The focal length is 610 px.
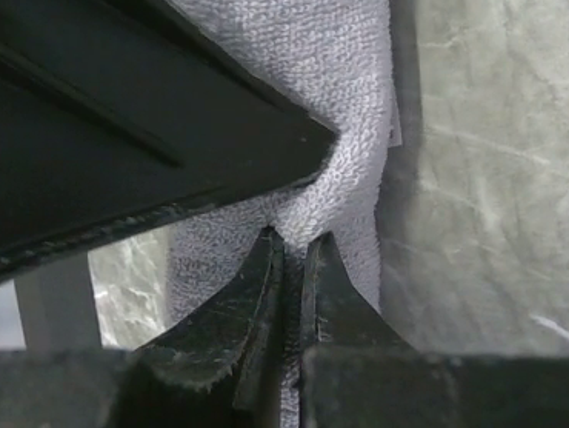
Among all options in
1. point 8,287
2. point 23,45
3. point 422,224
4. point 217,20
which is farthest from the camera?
point 8,287

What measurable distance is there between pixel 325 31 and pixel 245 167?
34 millimetres

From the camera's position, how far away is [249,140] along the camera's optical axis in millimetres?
123

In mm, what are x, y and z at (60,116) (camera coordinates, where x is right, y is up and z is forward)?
(-39, 17, 107)

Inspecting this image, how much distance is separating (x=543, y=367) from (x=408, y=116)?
0.397 feet

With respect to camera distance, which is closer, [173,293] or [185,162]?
[185,162]

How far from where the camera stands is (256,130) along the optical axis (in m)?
0.12

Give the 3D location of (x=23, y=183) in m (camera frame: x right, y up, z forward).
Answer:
(-0.044, 0.005, 0.105)

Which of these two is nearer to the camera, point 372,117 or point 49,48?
point 49,48

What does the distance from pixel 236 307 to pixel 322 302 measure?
0.01 meters

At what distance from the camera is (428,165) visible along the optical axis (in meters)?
0.15

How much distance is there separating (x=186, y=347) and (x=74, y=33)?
6.1cm

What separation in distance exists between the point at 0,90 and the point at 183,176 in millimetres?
35

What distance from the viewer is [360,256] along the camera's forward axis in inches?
5.83

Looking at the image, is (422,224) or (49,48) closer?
(49,48)

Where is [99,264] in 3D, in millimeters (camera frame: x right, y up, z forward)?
(-93, -25, 315)

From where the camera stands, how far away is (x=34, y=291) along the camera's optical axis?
388 millimetres

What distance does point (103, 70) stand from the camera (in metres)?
0.11

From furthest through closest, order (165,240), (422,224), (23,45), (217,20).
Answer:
1. (165,240)
2. (422,224)
3. (217,20)
4. (23,45)

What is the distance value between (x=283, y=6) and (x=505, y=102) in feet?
0.17

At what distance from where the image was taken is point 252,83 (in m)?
0.12

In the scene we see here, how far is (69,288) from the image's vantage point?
1.137ft

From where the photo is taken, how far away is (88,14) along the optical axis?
10.8cm
